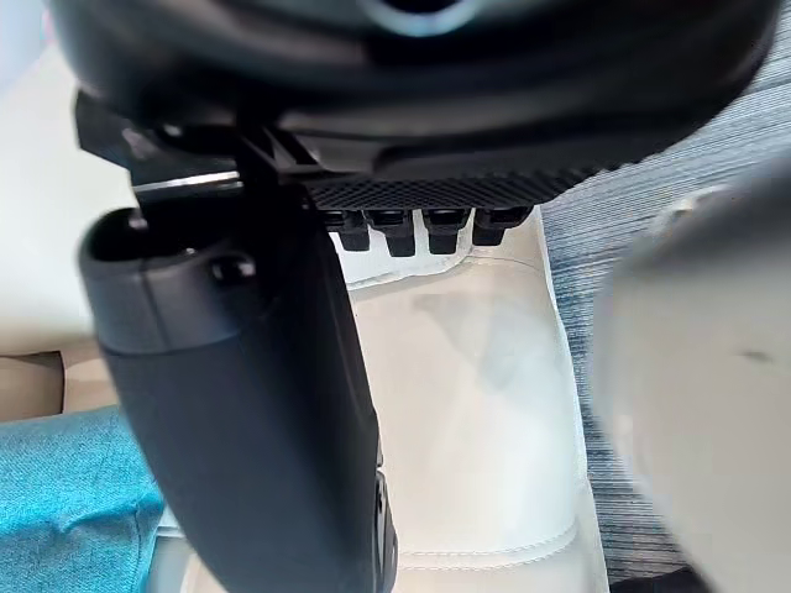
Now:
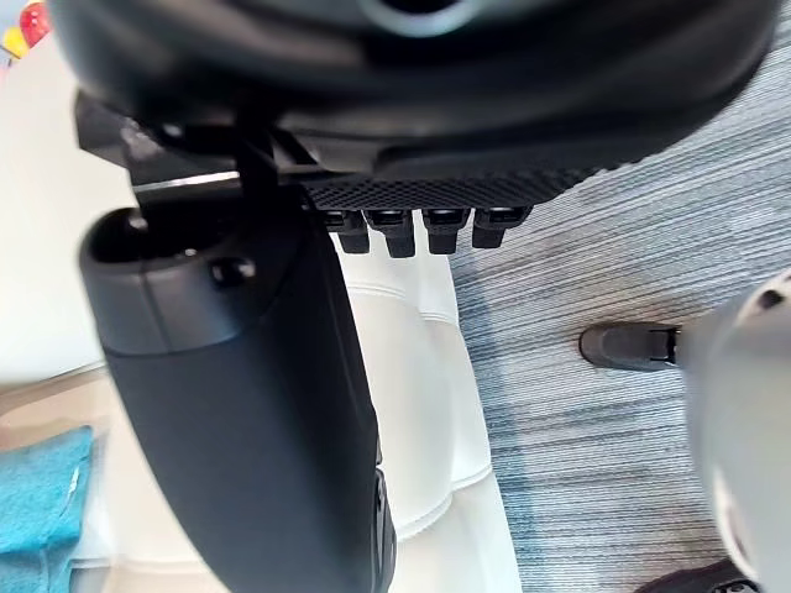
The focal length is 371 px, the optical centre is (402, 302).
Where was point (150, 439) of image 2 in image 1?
on the gripper
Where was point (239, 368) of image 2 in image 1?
on the gripper
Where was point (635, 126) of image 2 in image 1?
on the gripper
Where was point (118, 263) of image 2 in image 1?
on the gripper
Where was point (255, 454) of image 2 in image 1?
on the gripper
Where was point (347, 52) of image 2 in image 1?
on the gripper
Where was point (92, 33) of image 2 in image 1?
on the gripper
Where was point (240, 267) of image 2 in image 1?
on the gripper
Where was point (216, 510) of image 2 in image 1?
on the gripper
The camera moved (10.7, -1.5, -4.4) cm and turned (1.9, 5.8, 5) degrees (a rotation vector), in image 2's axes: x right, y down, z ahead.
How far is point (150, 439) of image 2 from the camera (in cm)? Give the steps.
In image 1: it moves with the camera, so can't triangulate
Estimated depth ≈ 4.8 cm
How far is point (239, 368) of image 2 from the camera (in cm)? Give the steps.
In image 1: it moves with the camera, so can't triangulate
Estimated depth ≈ 4.5 cm
